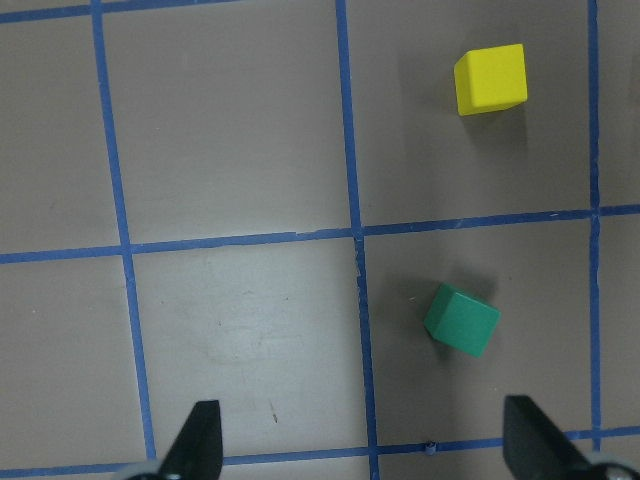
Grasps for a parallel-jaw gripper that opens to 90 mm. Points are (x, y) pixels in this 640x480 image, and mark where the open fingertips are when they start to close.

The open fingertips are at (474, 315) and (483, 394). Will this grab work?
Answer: No

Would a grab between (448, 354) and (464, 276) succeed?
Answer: Yes

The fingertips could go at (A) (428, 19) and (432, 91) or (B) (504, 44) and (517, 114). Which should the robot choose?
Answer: B

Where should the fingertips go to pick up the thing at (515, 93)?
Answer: [[483, 130], [490, 37]]

